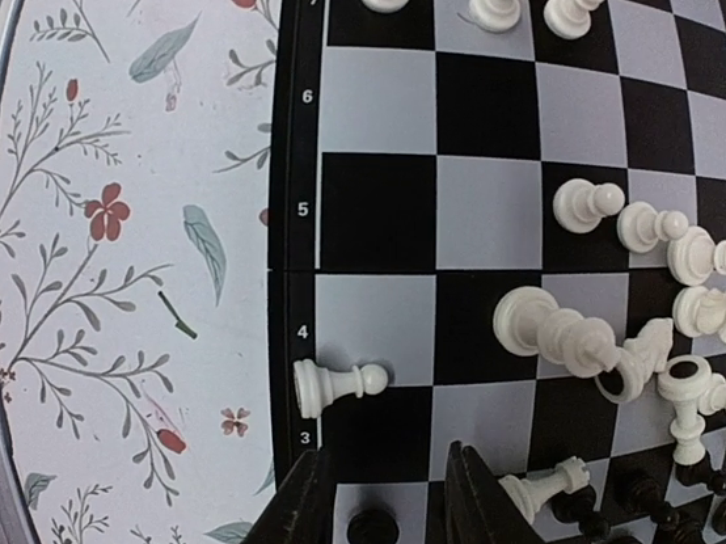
Is the fingertip distance to the black pawn shorter than 0.9 inches? (Y/N) Answer: N
